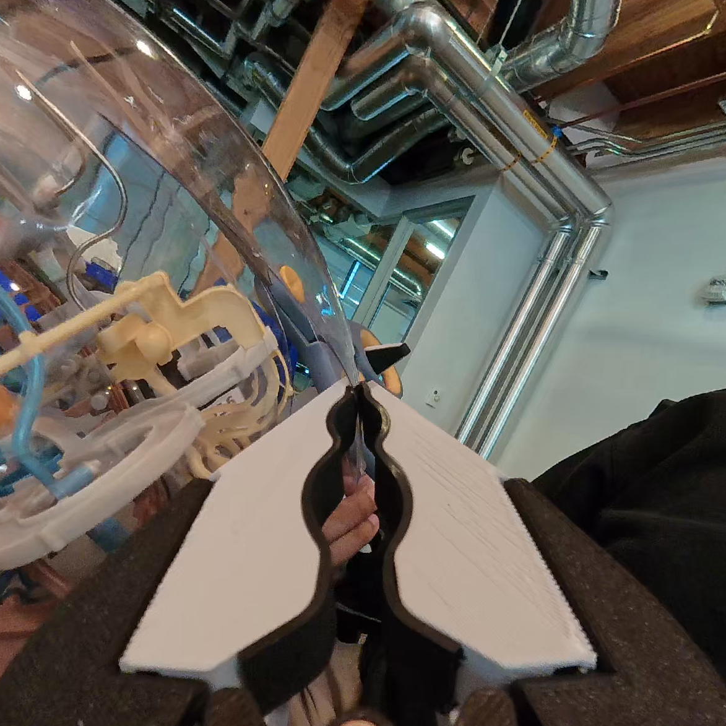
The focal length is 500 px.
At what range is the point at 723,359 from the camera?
233.4cm

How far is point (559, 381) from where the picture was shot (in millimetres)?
3021

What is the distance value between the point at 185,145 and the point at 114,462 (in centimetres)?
8.5

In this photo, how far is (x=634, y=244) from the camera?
10.088 feet

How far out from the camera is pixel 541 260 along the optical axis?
133.49 inches

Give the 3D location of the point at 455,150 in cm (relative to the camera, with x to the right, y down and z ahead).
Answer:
(66.6, -147.4, 383.0)

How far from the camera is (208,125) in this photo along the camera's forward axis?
6.04 inches

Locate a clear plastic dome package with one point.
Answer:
(38,108)

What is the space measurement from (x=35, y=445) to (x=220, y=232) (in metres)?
0.070

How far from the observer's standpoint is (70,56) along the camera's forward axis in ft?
0.398

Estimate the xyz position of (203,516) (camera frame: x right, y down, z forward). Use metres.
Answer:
(-0.028, 0.027, 0.083)

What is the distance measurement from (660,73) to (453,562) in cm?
412.2

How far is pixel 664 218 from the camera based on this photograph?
117.84 inches

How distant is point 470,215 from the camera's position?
353.3cm
